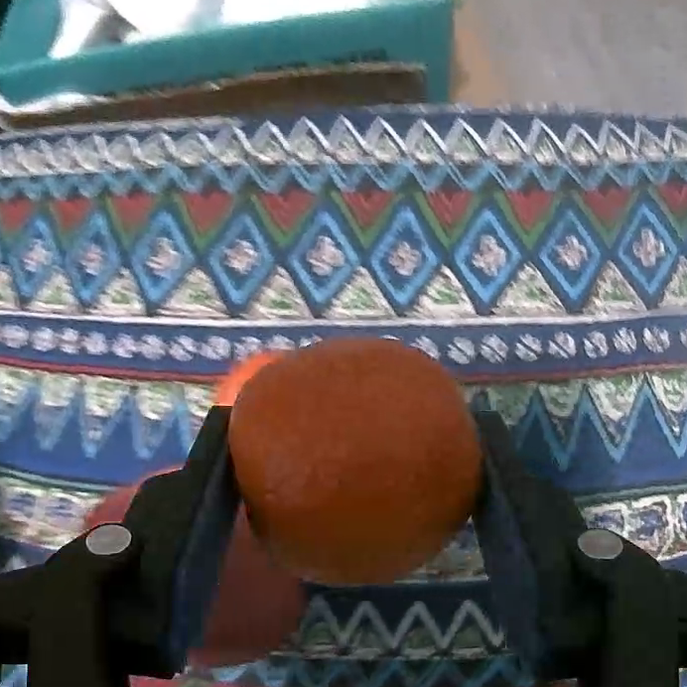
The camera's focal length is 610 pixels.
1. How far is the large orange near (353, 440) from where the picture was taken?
9.0 centimetres.
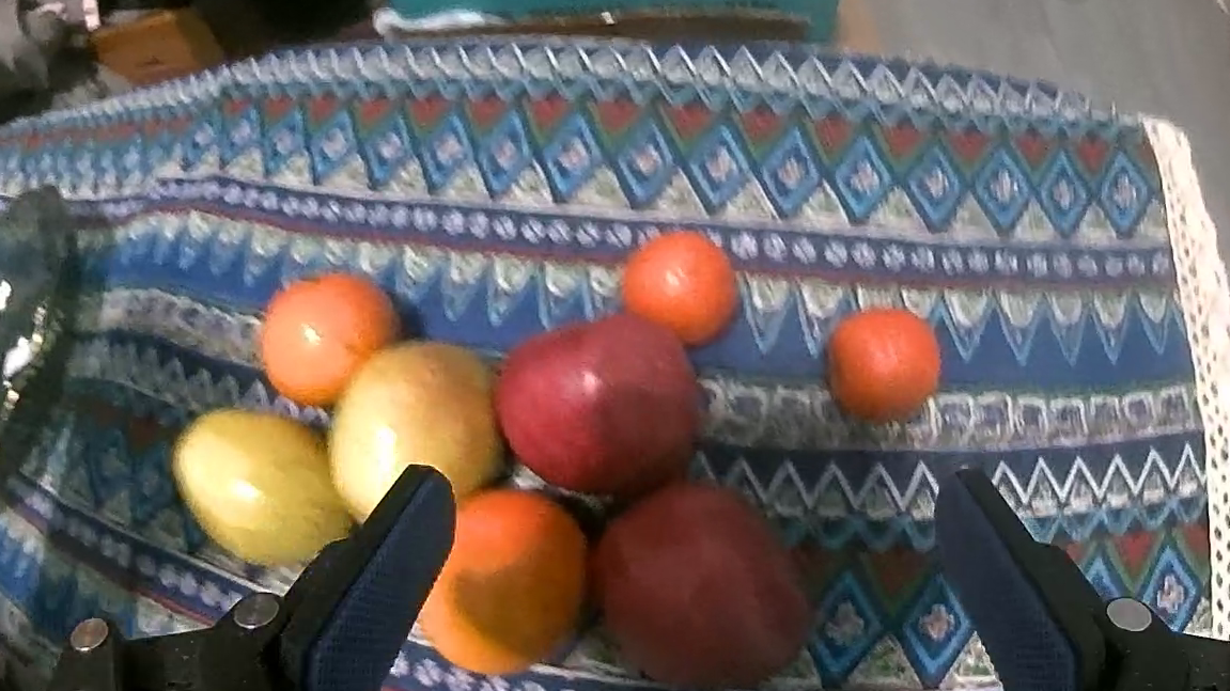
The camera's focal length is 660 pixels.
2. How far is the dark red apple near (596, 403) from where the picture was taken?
20.7 centimetres.
